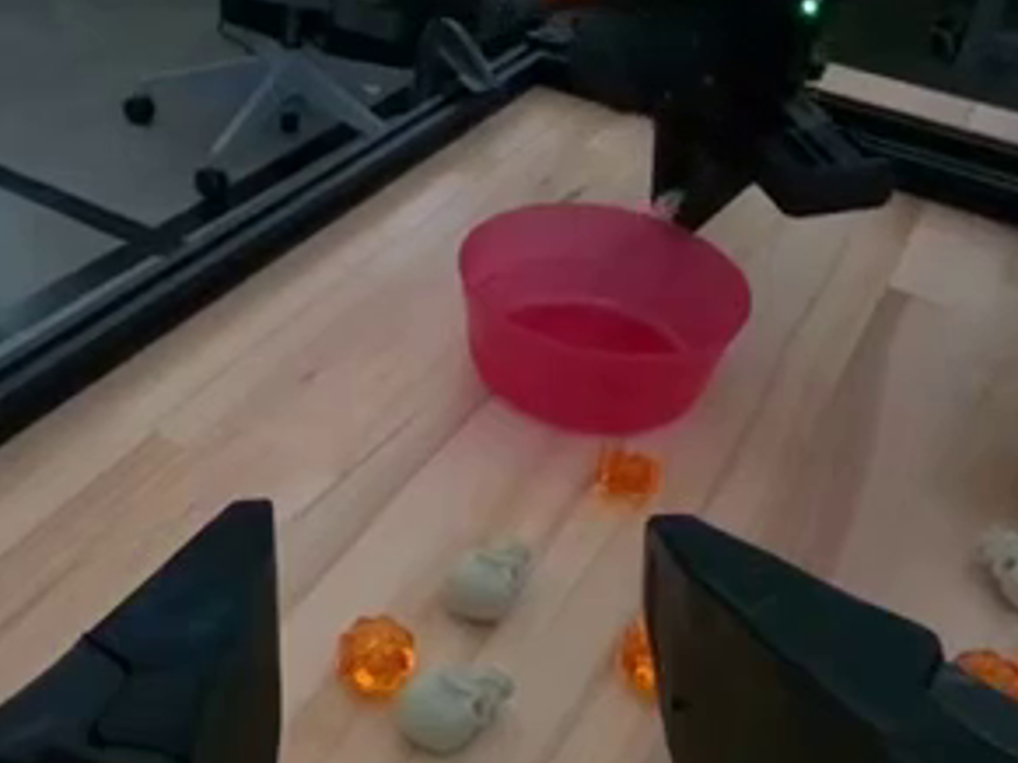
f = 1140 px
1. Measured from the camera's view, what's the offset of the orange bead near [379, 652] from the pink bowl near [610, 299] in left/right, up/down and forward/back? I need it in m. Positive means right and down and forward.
[-0.097, 0.116, -0.170]
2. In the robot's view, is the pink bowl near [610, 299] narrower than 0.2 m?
yes
